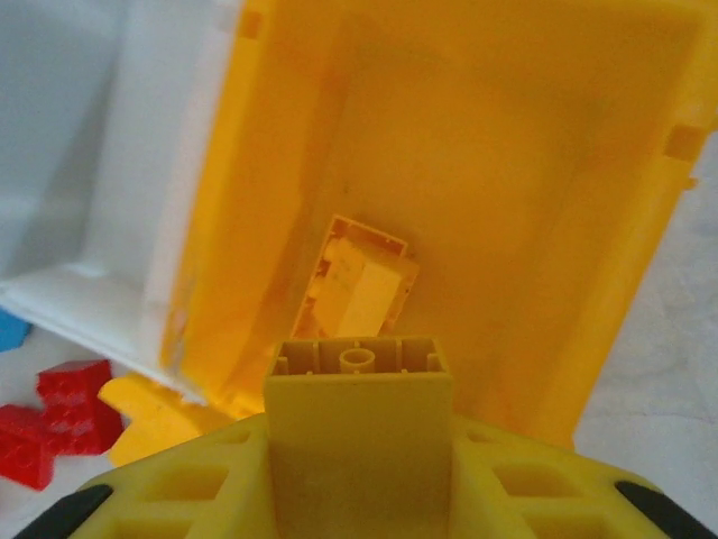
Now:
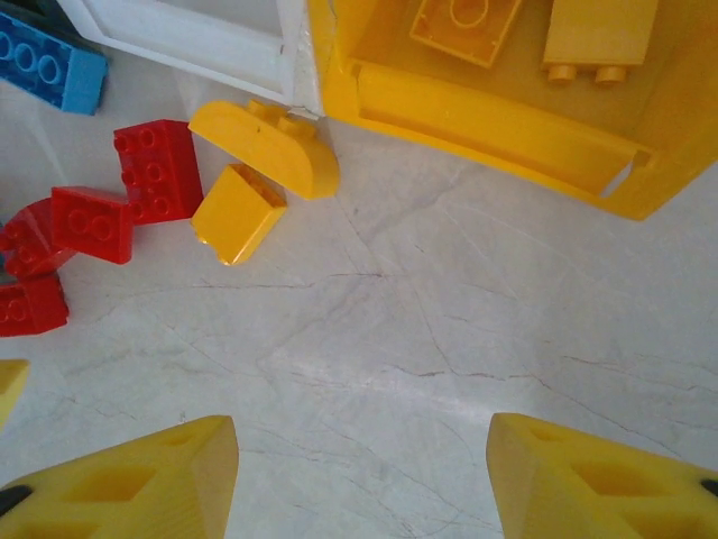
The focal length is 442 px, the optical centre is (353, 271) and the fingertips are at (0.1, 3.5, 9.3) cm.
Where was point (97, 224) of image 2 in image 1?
[19, 453]
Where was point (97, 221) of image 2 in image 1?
[19, 450]
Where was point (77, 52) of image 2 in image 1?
[5, 317]
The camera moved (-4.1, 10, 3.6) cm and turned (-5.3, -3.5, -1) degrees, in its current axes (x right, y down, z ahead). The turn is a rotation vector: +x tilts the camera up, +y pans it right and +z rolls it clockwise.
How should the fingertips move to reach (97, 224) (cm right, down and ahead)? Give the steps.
In image 1: (19, 453)
Lens distortion: small
Corrected for the turn = (19, 453) rotated by (5.3, 3.5, 1) degrees = (67, 395)
Disparity in y = 395 - 224 = 171 px
Pixels from centre = 395 - 271 = 124 px
Depth = (focal length * move down - pixels from centre * move ahead) / disparity = (442 * 10 - 124 * 3.6) / 171 = (4420 - 446.4) / 171 = 3973.6 / 171 = 23.2 cm
Right of the camera ≈ -13.6 cm
Down from the camera ≈ -2.5 cm
Offset = (right, down, depth) - fingertips = (-13.6, -2.5, 23.2) - (0.1, 3.5, 9.3) = (-13.7, -6.0, 13.9) cm
Between the fingers? no
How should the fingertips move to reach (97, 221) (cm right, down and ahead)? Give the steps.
In image 1: (19, 450)
Lens distortion: small
Corrected for the turn = (19, 450) rotated by (5.3, 3.5, 1) degrees = (66, 393)
Disparity in y = 393 - 221 = 172 px
Pixels from centre = 393 - 271 = 122 px
Depth = (focal length * move down - pixels from centre * move ahead) / disparity = (442 * 10 - 122 * 3.6) / 172 = (4420 - 439.2) / 172 = 3980.8 / 172 = 23.1 cm
Right of the camera ≈ -13.6 cm
Down from the camera ≈ -2.6 cm
Offset = (right, down, depth) - fingertips = (-13.6, -2.6, 23.1) - (0.1, 3.5, 9.3) = (-13.7, -6.1, 13.8) cm
Between the fingers? no
